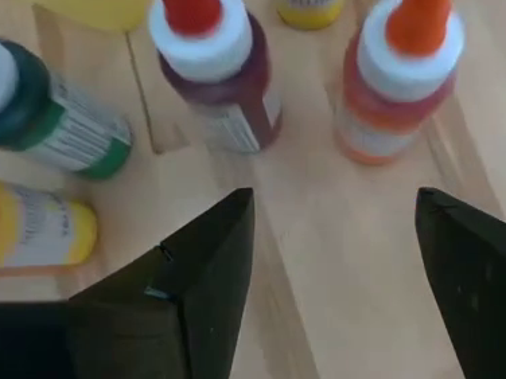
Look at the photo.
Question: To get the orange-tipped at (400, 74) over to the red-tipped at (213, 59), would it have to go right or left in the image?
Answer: left

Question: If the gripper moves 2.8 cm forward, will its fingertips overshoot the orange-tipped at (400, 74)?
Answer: yep

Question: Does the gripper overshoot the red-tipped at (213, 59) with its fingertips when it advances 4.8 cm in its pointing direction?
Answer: yep

